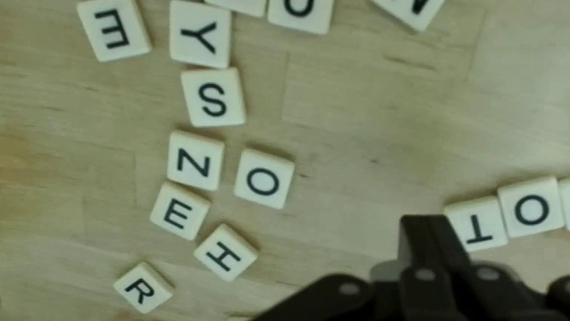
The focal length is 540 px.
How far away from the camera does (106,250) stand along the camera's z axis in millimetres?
223

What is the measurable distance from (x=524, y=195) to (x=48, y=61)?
0.166 m

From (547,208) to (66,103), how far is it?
169 millimetres

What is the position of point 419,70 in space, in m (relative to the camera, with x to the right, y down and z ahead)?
(0.042, -0.028, 0.167)

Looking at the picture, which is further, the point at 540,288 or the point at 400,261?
the point at 540,288

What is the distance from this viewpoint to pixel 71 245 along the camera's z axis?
226mm

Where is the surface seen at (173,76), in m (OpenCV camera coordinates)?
(-0.036, -0.027, 0.185)

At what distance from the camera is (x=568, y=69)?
158mm

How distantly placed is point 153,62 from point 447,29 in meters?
0.094

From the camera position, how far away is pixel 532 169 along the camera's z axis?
172 mm

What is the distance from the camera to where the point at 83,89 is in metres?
0.194

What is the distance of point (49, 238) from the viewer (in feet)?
0.743

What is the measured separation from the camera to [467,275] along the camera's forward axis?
0.124 m

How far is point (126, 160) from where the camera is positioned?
7.99 inches

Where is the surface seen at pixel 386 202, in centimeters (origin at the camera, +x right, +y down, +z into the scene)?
(3.6, 1.5, 18.9)

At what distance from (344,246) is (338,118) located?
0.166 feet

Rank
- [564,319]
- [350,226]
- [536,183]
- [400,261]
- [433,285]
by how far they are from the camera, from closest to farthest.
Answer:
1. [564,319]
2. [433,285]
3. [400,261]
4. [536,183]
5. [350,226]

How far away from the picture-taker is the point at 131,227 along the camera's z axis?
21.6 centimetres

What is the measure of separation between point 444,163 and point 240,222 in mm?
78

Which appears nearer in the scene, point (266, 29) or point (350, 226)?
point (266, 29)

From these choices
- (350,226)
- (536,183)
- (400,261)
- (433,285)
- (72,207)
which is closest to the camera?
(433,285)

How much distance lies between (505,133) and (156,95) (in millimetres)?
116

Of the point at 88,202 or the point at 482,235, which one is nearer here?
the point at 482,235
